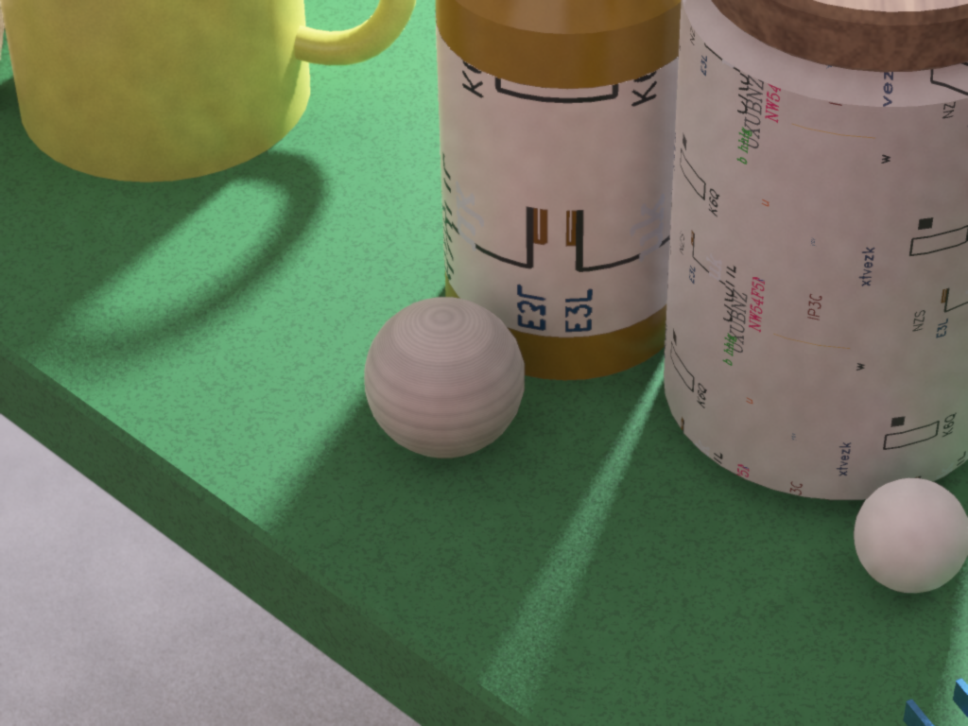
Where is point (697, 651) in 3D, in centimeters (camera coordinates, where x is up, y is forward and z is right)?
(-6.6, 53.8, 4.9)

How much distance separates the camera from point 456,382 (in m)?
0.561

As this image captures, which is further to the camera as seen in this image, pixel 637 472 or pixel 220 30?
pixel 220 30

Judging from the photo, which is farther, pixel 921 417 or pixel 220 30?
pixel 220 30

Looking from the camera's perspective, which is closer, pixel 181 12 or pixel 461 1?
pixel 461 1

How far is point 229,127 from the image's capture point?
670 mm

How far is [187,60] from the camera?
0.650 m

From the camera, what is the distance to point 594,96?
54.9 cm

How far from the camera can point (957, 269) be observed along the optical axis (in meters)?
0.524

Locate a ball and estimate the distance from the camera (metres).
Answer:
[911, 535], 0.533 metres

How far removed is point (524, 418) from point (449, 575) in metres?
0.057

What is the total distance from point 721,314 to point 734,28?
0.074m

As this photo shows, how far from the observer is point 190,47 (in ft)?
2.123

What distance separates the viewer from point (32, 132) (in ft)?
2.255

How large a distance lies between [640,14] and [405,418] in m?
0.112

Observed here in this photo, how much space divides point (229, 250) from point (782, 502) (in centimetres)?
17.6

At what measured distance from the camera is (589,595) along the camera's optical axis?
0.552 meters

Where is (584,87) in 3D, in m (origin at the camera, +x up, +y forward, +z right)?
(0.064, 0.547, 0.024)
